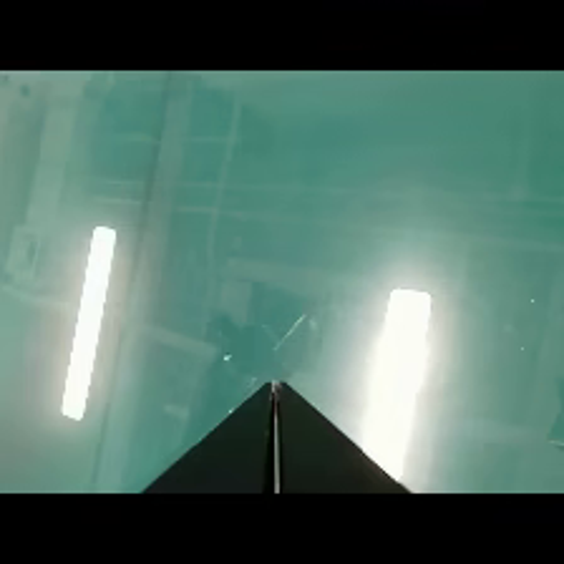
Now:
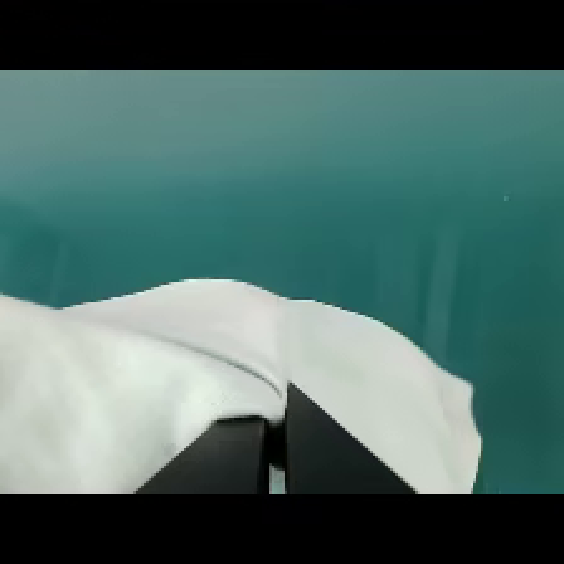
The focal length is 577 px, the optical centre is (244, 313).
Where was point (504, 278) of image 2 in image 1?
out of view
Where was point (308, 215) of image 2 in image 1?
[415, 174]
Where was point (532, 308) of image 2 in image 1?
out of view
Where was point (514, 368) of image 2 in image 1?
out of view
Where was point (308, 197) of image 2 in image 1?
[419, 145]
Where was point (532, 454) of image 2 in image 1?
out of view
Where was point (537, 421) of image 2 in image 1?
out of view
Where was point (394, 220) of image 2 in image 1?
[548, 193]
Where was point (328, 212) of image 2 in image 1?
[445, 172]
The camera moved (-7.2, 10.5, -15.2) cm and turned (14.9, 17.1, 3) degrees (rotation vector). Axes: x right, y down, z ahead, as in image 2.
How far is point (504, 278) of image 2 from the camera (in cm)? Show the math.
Same point in image 1: out of view, so can't triangulate
Depth ~ 49.0 cm
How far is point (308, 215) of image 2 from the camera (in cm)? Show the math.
Same point in image 1: (415, 174)
Lens distortion: small
Corrected for the turn = (415, 174) rotated by (-14.9, -17.1, -3) degrees = (232, 326)
Parallax in y = 326 - 215 = 111 px
Pixels from centre = 326 - 313 = 13 px
Depth = (focal length * move down - pixels from centre * move ahead) / parallax = (577 * 10.5 - 13 * (-15.2)) / 111 = (6058.5 - (-197.6)) / 111 = 6256.1 / 111 = 56.4 cm
